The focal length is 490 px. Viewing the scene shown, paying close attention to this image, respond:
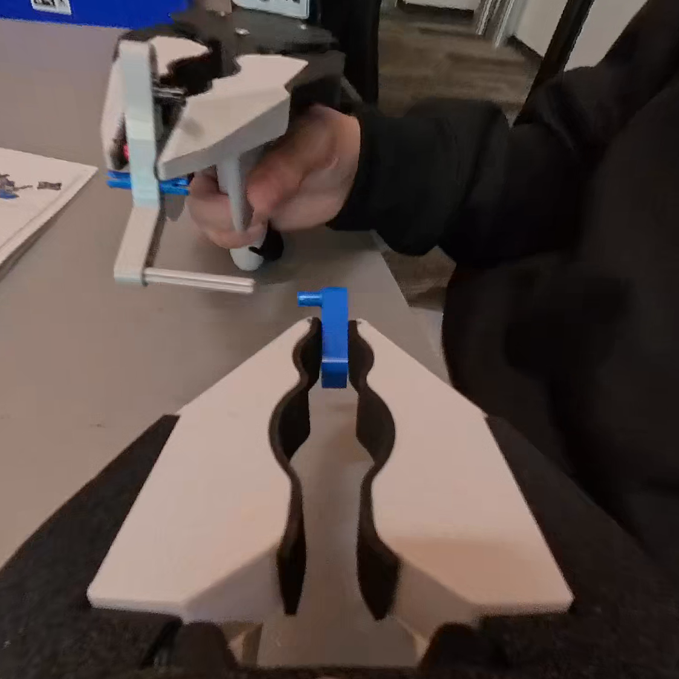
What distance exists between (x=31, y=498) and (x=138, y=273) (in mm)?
114

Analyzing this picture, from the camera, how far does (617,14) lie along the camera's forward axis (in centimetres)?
259.7

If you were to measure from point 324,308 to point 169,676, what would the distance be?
102 mm

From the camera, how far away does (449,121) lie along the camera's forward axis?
0.322 m

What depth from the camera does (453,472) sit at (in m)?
0.083

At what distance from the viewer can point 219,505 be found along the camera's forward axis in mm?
75

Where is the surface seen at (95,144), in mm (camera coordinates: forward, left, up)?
(374, 184, 144)

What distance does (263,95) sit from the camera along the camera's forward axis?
0.175 meters

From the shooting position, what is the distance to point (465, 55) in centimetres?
328.2

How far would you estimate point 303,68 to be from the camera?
205mm

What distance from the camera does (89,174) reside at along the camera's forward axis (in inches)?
13.56

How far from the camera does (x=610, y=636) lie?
0.192ft

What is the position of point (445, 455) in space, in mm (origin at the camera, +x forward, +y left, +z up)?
(86, -19, -21)

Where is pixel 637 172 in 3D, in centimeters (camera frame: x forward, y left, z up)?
(26.6, -15.6, 8.6)
